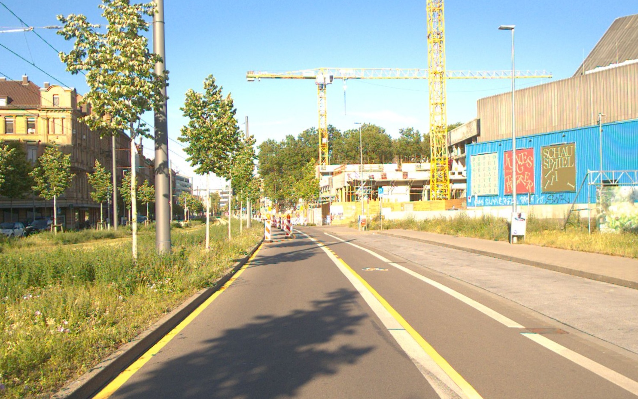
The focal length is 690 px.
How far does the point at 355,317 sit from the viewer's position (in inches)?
416

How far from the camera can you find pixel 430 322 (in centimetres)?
1007

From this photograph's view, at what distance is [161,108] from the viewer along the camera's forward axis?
14.8 meters

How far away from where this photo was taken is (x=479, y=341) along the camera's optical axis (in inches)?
341

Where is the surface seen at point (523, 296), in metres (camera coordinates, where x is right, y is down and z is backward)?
(3.89, 1.76, -13.14)

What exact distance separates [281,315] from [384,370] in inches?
155

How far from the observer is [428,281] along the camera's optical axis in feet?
52.9

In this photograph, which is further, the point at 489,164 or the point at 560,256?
the point at 489,164

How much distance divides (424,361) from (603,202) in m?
24.0

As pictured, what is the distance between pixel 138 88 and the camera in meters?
13.2

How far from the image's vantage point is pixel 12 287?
11.2 metres

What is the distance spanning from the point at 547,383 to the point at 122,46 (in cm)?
1039

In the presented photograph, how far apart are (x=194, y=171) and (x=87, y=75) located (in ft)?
40.4

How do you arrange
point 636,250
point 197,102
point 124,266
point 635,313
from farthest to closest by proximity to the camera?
point 197,102
point 636,250
point 124,266
point 635,313

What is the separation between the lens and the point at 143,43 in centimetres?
1294

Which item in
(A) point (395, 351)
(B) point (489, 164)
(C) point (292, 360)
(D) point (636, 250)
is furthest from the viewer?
(B) point (489, 164)

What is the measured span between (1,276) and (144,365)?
6147mm

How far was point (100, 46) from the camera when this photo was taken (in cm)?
1412

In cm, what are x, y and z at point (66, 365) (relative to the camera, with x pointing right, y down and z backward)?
(-234, 147, -642)

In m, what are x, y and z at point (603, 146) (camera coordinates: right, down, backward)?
(25.38, -4.47, -61.63)

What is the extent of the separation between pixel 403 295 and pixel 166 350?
647cm

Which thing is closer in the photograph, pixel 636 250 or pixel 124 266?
pixel 124 266

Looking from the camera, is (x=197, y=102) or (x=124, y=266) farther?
(x=197, y=102)
